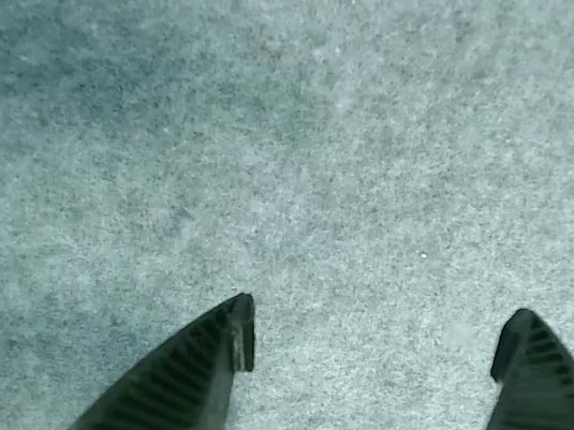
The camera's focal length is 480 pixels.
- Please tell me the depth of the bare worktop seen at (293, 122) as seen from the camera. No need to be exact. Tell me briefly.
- Depth: 7 inches.
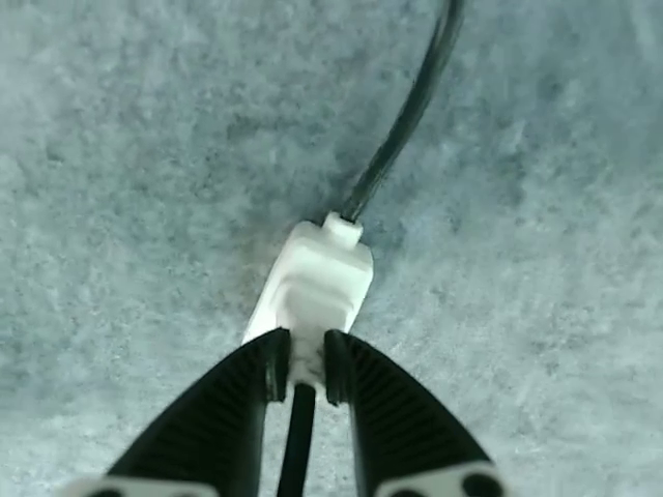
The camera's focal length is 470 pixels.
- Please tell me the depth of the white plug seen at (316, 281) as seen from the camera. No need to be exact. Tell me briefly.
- Depth: 5 inches.
